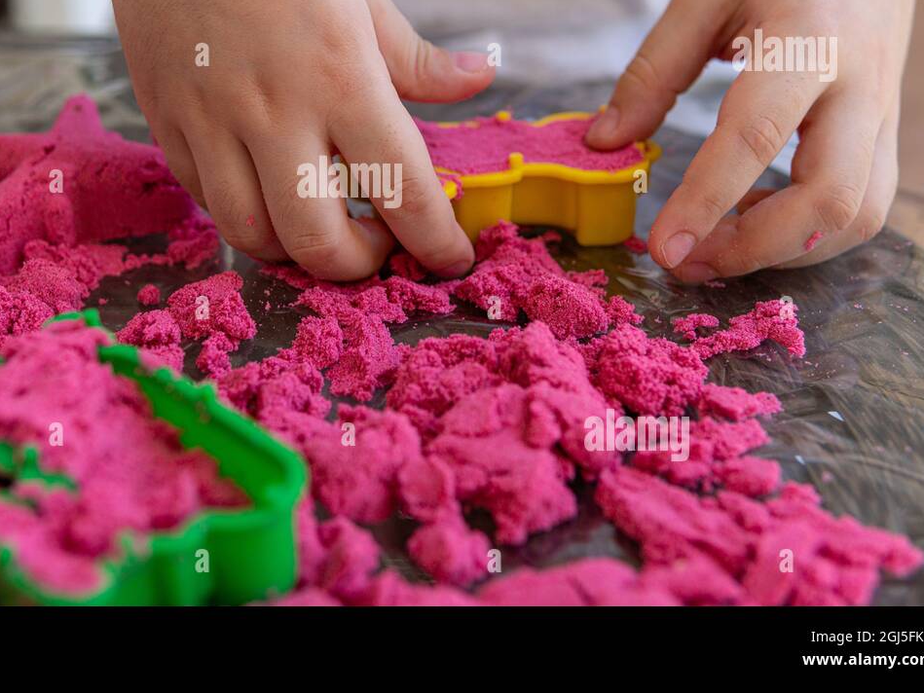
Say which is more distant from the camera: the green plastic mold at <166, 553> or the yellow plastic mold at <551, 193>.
The more distant is the yellow plastic mold.
